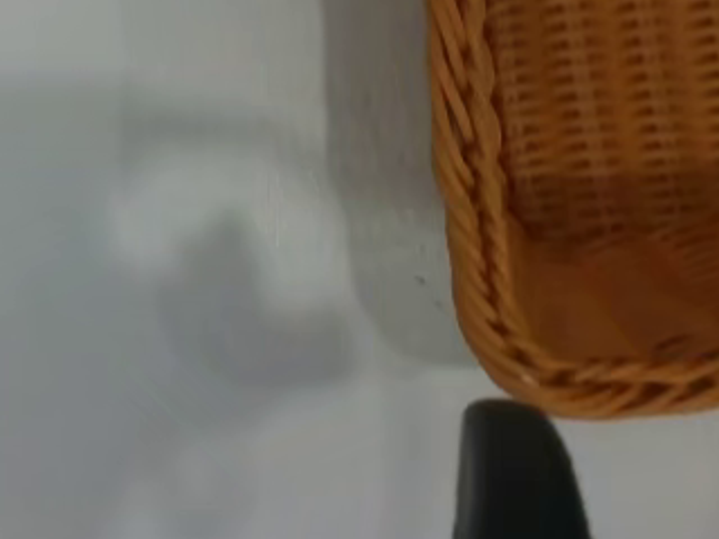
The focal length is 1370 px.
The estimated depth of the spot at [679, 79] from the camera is 433 millimeters.
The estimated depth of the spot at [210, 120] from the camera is 420 millimeters.
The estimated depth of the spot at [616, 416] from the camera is 354 millimeters.
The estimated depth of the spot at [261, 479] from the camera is 431 millimeters.
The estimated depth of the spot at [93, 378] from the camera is 418 millimeters.
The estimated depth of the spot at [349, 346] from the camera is 433 millimeters.
